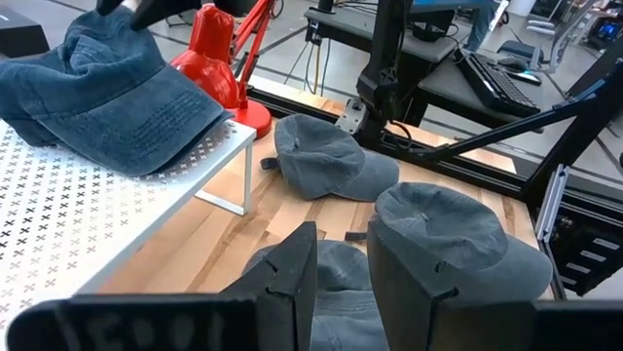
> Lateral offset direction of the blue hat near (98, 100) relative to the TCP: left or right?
left
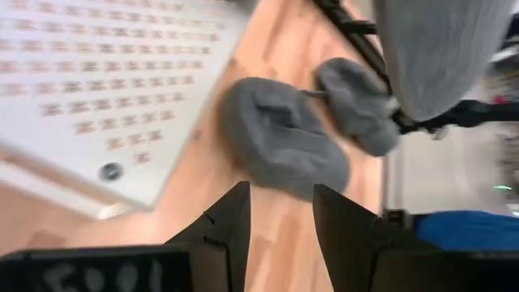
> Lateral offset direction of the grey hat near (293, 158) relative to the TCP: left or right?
right
